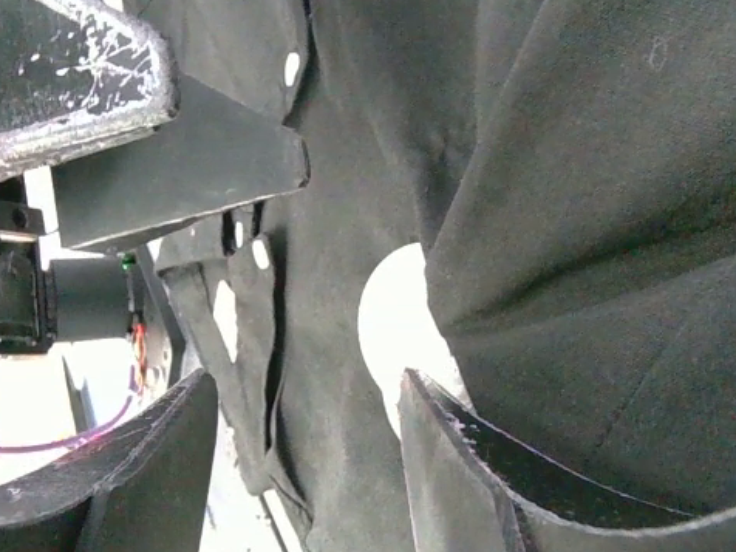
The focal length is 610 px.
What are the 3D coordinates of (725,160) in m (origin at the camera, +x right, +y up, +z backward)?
(0.053, 0.017, -0.094)

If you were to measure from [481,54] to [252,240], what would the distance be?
0.451 feet

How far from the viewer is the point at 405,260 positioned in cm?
17.1

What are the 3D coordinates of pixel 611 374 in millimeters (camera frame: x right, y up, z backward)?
(43, -18, -110)

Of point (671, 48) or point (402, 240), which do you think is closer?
point (671, 48)

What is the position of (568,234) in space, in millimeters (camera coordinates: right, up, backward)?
(37, 8, -116)

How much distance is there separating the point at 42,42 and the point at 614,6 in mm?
93

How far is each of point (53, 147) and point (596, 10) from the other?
93mm

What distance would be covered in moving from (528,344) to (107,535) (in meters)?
0.09

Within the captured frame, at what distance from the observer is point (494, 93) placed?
139 millimetres

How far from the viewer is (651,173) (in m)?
0.10

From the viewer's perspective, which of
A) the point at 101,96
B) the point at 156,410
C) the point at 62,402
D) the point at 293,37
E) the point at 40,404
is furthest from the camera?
the point at 40,404

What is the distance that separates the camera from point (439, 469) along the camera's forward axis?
0.332ft

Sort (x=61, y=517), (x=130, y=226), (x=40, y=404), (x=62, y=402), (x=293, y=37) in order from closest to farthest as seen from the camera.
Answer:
(x=61, y=517), (x=130, y=226), (x=293, y=37), (x=62, y=402), (x=40, y=404)

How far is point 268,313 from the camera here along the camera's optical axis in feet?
0.80

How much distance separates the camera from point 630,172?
107 mm

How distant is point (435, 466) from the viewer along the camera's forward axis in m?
0.10

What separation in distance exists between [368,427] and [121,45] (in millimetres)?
132

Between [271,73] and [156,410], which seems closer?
[156,410]

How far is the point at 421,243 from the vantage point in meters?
0.16

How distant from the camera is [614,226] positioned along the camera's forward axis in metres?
0.11

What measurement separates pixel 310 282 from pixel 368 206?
0.05 m
